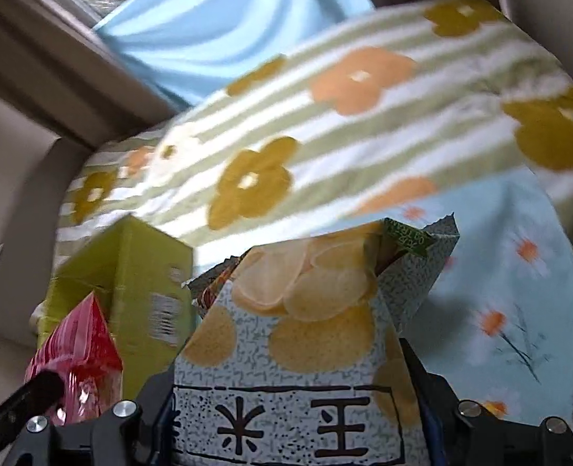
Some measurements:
The pink packet seen at 79,350 sits 0.137m from the camera.
The grey-speckled chip bag seen at 310,376 sits 0.075m from the camera.
The box seen at 126,292 sits 0.312m from the camera.
Pixel 422,320 sits 0.256m from the camera.
Pixel 250,461 sits 0.064m from the camera.
